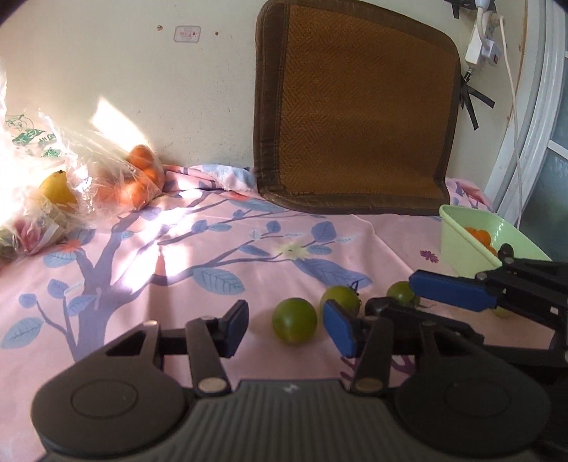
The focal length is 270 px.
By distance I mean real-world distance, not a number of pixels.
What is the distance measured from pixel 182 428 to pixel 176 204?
28.6 cm

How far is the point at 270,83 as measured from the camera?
305 millimetres

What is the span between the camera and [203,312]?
168 millimetres

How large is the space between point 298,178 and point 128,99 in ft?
0.896

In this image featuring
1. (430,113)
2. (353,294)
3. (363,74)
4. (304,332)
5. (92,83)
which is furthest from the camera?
(430,113)

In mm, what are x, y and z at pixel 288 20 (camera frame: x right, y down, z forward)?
(-4, -289, 251)

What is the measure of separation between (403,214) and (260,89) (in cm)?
27.6

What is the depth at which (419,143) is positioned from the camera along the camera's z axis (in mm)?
410

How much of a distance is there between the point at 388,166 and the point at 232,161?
25.8 cm

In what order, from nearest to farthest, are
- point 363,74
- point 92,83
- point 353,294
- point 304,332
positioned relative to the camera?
point 304,332 → point 353,294 → point 92,83 → point 363,74

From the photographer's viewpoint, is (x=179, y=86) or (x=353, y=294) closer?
(x=353, y=294)

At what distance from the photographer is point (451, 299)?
140 millimetres

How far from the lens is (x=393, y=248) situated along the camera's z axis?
0.920 ft

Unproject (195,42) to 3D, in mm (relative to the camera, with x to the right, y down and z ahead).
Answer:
(-121, -257, 247)

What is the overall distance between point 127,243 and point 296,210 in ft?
0.672

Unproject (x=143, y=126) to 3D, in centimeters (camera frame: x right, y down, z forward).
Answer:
(-20.1, -16.0, 29.3)

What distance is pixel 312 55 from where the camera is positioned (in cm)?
29.1

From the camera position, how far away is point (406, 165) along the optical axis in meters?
0.429

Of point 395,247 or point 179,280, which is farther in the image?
point 395,247

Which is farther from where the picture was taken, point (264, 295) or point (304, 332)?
point (264, 295)

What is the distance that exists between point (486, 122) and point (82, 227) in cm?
77.4

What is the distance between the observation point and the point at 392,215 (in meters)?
0.359

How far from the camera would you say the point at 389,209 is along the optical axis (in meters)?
0.373
